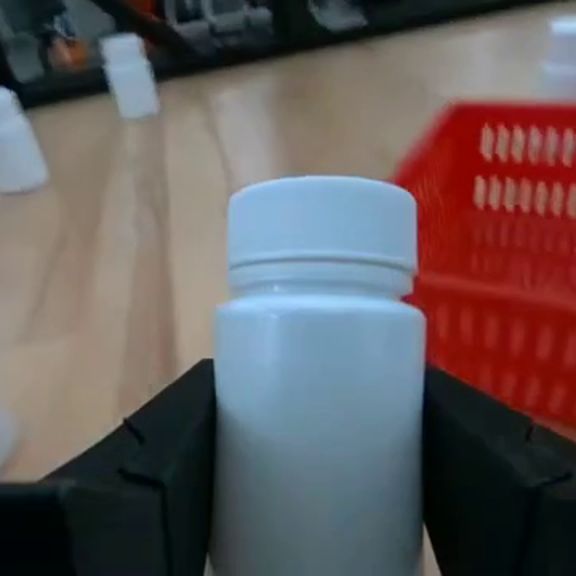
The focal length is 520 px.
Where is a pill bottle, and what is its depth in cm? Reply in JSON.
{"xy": [320, 384], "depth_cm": 7.9}
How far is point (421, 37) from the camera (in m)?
0.61
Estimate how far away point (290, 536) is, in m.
0.08
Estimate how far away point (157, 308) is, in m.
0.26
